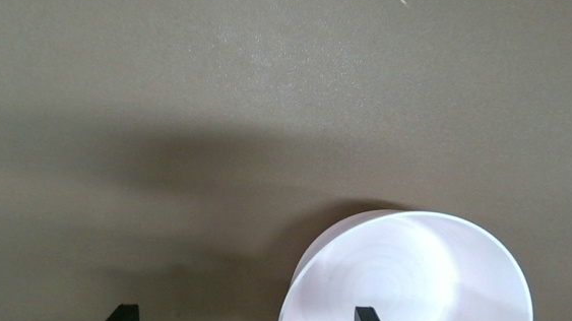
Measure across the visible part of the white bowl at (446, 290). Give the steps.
Actual size: about 12.0 cm
Opposite edges: (279, 320), (526, 285)
Apparent size = sqrt((526 - 279)^2 + (320 - 285)^2) = 249 px
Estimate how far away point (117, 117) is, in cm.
19.4
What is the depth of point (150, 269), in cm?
20.9
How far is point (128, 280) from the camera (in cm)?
20.9
